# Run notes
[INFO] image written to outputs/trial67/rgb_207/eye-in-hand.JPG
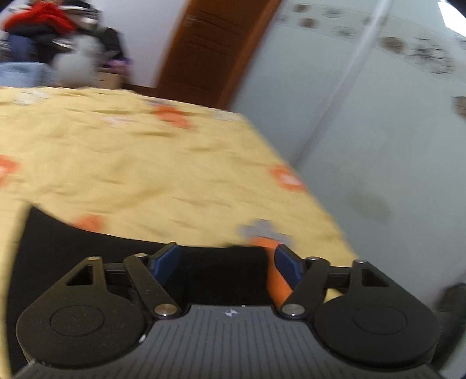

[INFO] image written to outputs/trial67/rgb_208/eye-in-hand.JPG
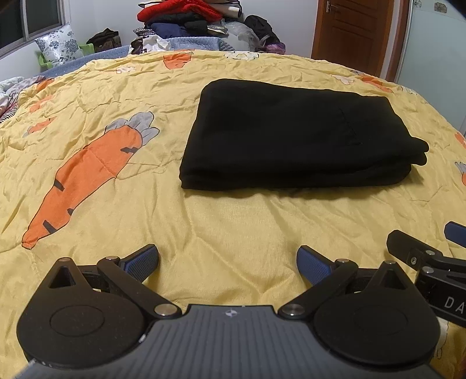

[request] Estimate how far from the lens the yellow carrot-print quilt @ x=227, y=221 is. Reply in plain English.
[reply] Roughly 17.4 cm.
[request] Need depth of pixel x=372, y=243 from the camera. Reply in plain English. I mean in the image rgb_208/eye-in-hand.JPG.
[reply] It's roughly 15.9 cm from the lens.
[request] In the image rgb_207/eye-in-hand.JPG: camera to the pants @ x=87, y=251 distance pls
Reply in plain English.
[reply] It's roughly 16.6 cm from the lens.
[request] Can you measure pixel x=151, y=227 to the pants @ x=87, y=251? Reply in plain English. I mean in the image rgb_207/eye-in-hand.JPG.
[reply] It comes to 9.3 cm.
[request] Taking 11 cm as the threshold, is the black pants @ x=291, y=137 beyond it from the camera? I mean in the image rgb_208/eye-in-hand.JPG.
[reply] Yes
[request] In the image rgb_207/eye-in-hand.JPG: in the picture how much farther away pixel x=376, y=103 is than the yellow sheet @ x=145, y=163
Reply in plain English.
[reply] 22.4 cm, approximately.
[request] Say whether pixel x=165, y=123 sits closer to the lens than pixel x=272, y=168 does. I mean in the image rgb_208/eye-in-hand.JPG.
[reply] No
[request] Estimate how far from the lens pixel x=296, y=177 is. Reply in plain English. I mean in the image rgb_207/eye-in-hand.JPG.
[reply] 50.2 cm or so.
